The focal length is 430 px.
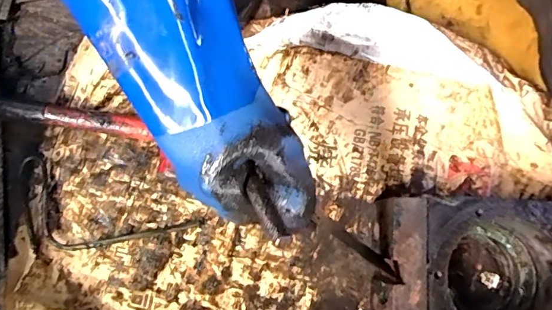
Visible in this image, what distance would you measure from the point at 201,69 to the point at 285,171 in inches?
3.19

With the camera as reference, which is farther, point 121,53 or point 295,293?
point 295,293

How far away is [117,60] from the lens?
25.7cm

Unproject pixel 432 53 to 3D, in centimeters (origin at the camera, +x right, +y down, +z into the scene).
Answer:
(18.5, -12.1, 53.1)

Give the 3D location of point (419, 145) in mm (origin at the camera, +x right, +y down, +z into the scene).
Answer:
(165, -11, 516)

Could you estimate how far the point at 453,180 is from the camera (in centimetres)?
51.9

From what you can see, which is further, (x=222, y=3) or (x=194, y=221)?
(x=194, y=221)

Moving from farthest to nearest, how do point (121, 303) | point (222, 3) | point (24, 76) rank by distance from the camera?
point (24, 76), point (121, 303), point (222, 3)

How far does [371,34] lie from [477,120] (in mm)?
160

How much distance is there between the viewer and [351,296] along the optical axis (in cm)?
49.4

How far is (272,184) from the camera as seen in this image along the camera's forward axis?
0.922 ft

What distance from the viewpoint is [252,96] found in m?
0.269

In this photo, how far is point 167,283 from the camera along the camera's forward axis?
478 mm

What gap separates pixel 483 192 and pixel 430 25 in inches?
7.94

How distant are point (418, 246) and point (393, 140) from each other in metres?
0.141

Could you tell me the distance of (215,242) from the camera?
1.597ft

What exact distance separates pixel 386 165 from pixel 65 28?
43.6 cm

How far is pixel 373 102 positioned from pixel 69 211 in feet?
1.256

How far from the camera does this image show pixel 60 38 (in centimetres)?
53.2

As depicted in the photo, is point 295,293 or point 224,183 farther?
point 295,293

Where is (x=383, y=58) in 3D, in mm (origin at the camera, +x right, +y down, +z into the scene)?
(131, -119, 544)

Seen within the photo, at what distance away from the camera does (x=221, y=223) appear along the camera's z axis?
0.489 meters

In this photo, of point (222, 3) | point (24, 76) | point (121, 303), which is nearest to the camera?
point (222, 3)
